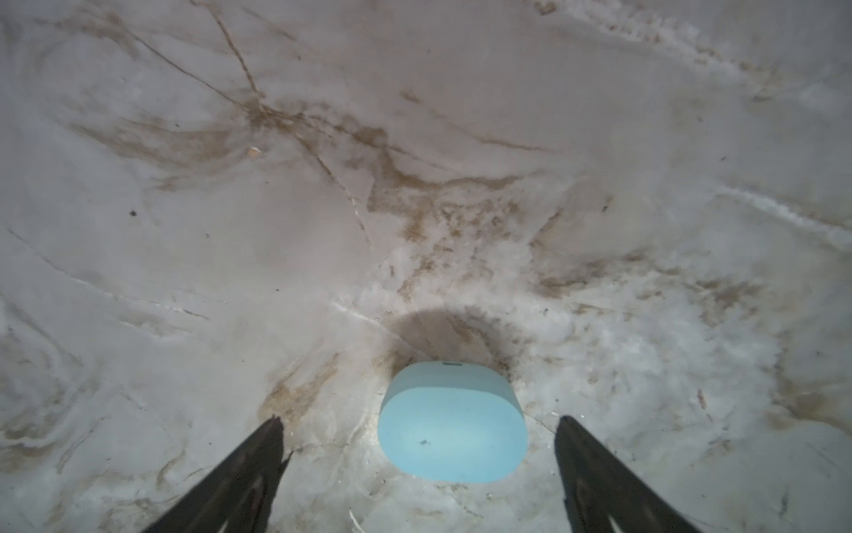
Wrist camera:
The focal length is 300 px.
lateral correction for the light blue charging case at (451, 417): right
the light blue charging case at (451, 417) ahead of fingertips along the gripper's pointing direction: 1.7 centimetres
